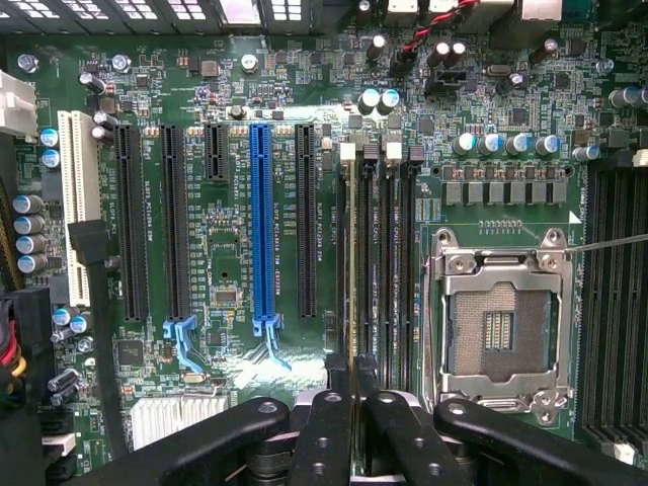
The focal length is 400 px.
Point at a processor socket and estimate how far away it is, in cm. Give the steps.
Location: (498, 338)
Endpoints: (423, 325), (570, 327)
Size in the image = √((570 - 423)² + (327 - 325)²) = 147 px
Real size ≈ 7.6 cm
Distance from the camera = focal length × real size / size in the image = 400 × 7.6 / 147 = 20.7 cm
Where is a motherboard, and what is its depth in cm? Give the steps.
Location: (307, 197)
Endpoints: (23, 255), (587, 220)
Size in the image = √((587 - 23)² + (255 - 220)²) = 565 px
Real size ≈ 27.3 cm
Distance from the camera = focal length × real size / size in the image = 400 × 27.3 / 565 = 19.3 cm
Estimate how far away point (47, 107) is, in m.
0.18
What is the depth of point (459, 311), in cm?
19.7
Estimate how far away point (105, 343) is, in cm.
18.6
